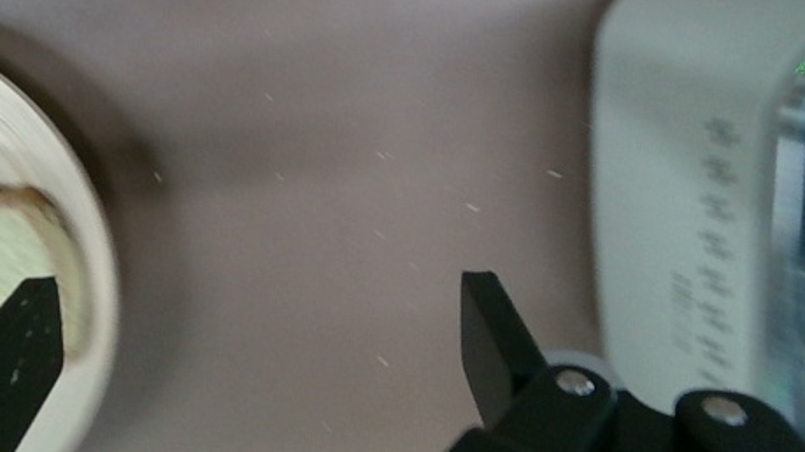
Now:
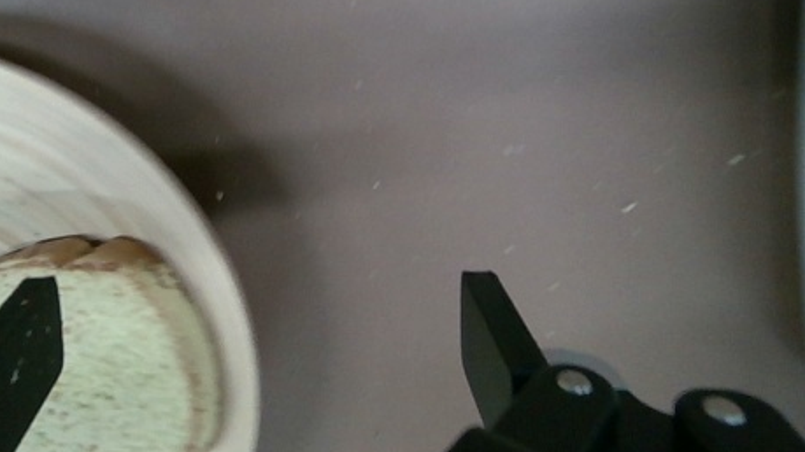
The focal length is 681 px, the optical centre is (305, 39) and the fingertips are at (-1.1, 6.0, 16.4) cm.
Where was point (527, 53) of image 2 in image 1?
[396, 81]
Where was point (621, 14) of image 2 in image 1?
[468, 56]
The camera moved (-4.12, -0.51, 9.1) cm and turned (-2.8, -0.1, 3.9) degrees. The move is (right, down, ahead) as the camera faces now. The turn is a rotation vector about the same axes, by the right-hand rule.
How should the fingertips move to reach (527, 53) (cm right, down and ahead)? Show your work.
Same point in image 1: (396, 81)
Lens distortion: small
Without the rotation = (396, 81) rotated by (2.8, 0.1, -3.9) degrees = (399, 41)
Disparity in x = 399 − 527 = -128 px
Pixels from centre = 399 − 305 = 94 px
Depth = (focal length × move right − pixels from centre × move ahead) / disparity = (681 × (-4.12) − 94 × 9.1) / (-128) = (-2805.72 − 855.4) / (-128) = -3661.12 / (-128) = 28.6 cm
Right of the camera = (x − centre x) × depth / focal length = (527 − 305) × 28.6 / 681 = 9.3 cm
Down from the camera = (y − centre y) × depth / focal length = (53 − 39) × 28.6 / 681 = 0.6 cm
Offset = (right, down, depth) − fingertips = (9.3, 0.6, 28.6) − (-1.1, 6.0, 16.4) = (10.4, -5.4, 12.2) cm
Between the fingers? no
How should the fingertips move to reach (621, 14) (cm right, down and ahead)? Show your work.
Same point in image 1: (468, 56)
Lens distortion: small
Without the rotation = (468, 56) rotated by (2.8, 0.1, -3.9) degrees = (469, 12)
Disparity in x = 469 − 621 = -152 px
Pixels from centre = 469 − 305 = 164 px
Depth = (focal length × move right − pixels from centre × move ahead) / disparity = (681 × (-4.12) − 164 × 9.1) / (-152) = (-2805.72 − 1492.4) / (-152) = -4298.12 / (-152) = 28.3 cm
Right of the camera = (x − centre x) × depth / focal length = (621 − 305) × 28.3 / 681 = 13.1 cm
Down from the camera = (y − centre y) × depth / focal length = (14 − 39) × 28.3 / 681 = -1.0 cm
Offset = (right, down, depth) − fingertips = (13.1, -1.0, 28.3) − (-1.1, 6.0, 16.4) = (14.2, -7.0, 11.9) cm
Between the fingers? no
